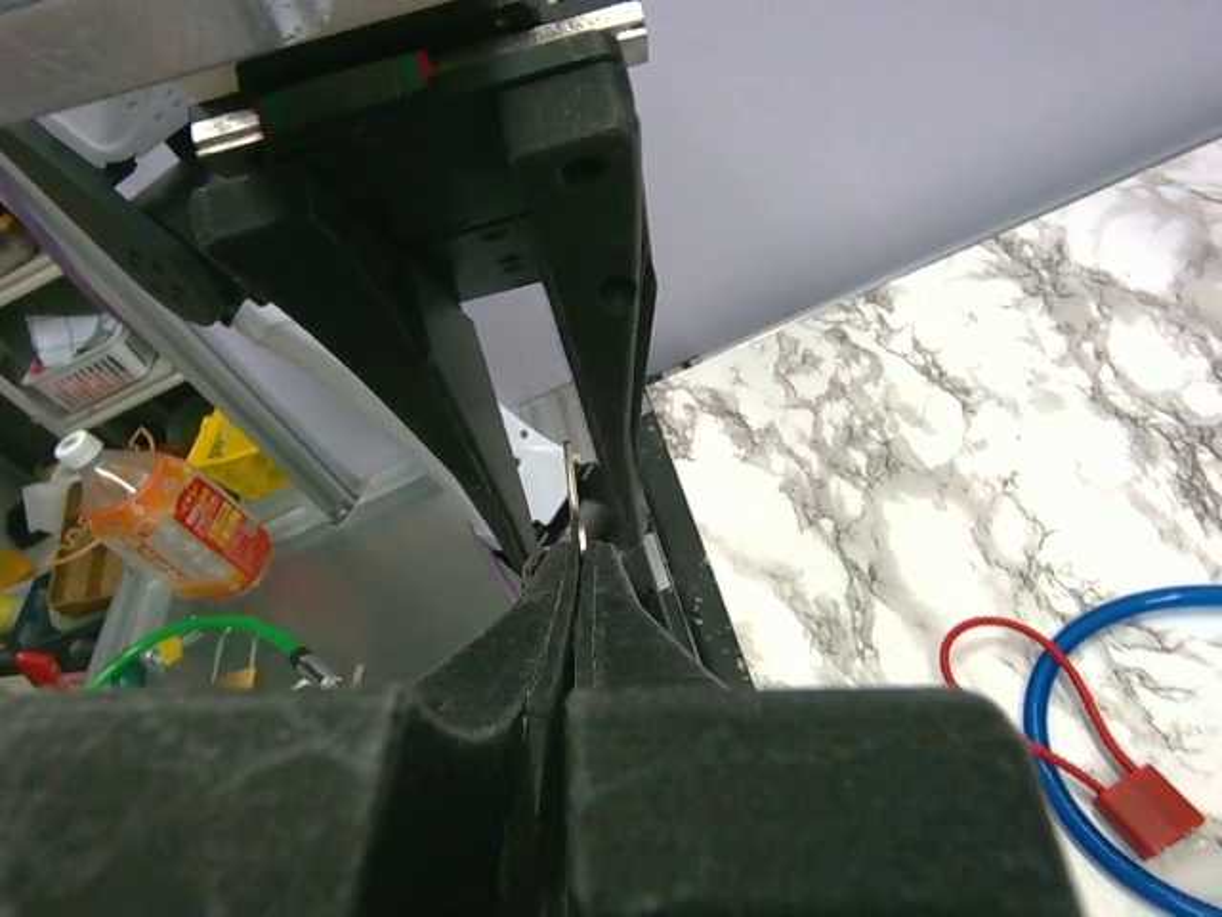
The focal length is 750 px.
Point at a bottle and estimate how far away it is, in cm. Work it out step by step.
Pixel: (149, 507)
Opposite edges: (61, 441), (252, 584)
Apparent size = √((252 - 61)² + (584 - 441)²) = 239 px
Real size ≈ 20.2 cm
Distance from the camera = focal length × real size / apparent size = 750 × 20.2 / 239 = 63.4 cm
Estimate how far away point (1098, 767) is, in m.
0.39
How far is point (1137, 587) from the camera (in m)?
0.44
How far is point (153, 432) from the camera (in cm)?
222.5
